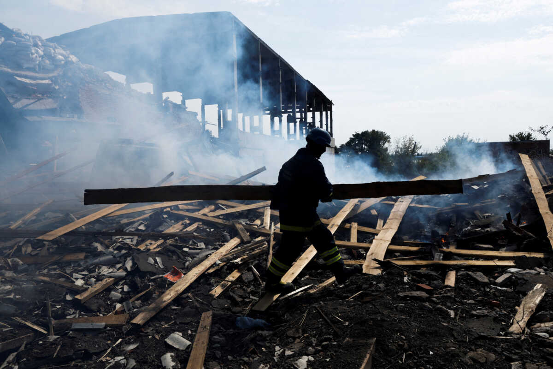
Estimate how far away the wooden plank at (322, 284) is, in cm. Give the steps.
Edges: (309, 293), (335, 278)
True size: about 35.1 cm
Apparent size = sqrt((335 - 309)^2 + (293 - 278)^2) = 30 px
Focal length: about 320 px
Distance = focal length * true size / apparent size = 320 * 35.1 / 30 = 374.4 cm
